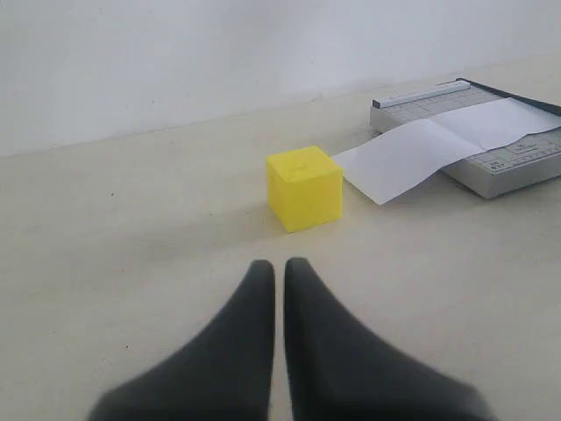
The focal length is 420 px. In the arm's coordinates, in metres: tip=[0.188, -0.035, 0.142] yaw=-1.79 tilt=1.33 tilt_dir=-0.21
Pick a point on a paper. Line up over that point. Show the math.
Paper: at (392, 162)
Where the gripper would land: below the picture
Gap right in the picture ≈ 0.138 m
Gap up in the picture ≈ 0.333 m
Picture right, in the arm's axes = (cos(yaw), sin(yaw)) = (cos(-1.79), sin(-1.79)) = (-0.217, -0.976)
Picture up, in the arm's axes = (-sin(yaw), cos(yaw)) = (0.976, -0.217)
Move = gap right · picture right + gap up · picture up = 0.138 · (-0.217, -0.976) + 0.333 · (0.976, -0.217) = (0.295, -0.207) m
Target = tip + move = (0.188, -0.035) + (0.295, -0.207) = (0.483, -0.242) m
Distance to move = √(0.295² + (-0.207)²) = 0.360 m
Lined up to begin with (within 0.02 m)? 0.360 ≥ 0.02, so no
